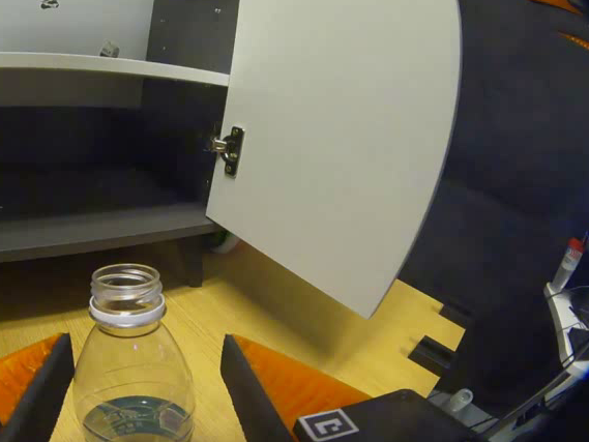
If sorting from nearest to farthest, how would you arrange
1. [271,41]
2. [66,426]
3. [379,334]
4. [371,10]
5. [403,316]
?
[66,426] < [371,10] < [271,41] < [379,334] < [403,316]

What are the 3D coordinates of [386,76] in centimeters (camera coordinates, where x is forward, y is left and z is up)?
(23.6, -8.5, 12.2)

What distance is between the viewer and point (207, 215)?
383 mm

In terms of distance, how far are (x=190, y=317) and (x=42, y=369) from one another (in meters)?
0.30

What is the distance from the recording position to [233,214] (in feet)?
1.18

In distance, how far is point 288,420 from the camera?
0.284ft

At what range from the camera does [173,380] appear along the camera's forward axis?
13.4cm

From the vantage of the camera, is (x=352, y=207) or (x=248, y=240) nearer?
(x=352, y=207)

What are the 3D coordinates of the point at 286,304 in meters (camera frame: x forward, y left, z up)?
(0.458, 0.005, -0.132)

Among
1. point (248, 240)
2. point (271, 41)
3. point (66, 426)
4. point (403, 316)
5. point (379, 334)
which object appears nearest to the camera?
point (66, 426)

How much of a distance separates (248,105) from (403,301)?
0.45 meters

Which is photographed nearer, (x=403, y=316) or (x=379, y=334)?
(x=379, y=334)

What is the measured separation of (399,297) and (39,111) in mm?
695

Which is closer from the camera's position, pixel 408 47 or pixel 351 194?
pixel 408 47

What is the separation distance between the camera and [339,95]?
0.870ft

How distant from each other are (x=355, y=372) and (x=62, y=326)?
0.35 m

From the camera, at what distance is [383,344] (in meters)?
0.43

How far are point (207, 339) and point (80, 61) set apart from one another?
13.71 inches

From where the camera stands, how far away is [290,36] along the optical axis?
277mm

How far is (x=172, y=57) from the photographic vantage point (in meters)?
0.43

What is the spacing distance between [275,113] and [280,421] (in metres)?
0.29

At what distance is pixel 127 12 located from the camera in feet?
1.35

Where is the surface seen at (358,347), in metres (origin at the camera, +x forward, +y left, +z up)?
(0.415, -0.102, -0.185)
